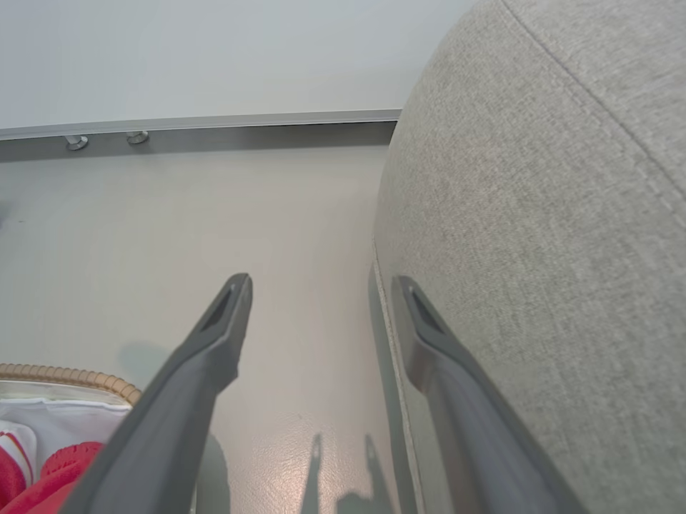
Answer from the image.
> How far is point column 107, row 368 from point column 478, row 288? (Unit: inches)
Best guess: 16.4 in.
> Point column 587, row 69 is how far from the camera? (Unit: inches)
Around 5.4 in.
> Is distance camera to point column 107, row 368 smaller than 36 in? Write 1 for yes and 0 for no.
1
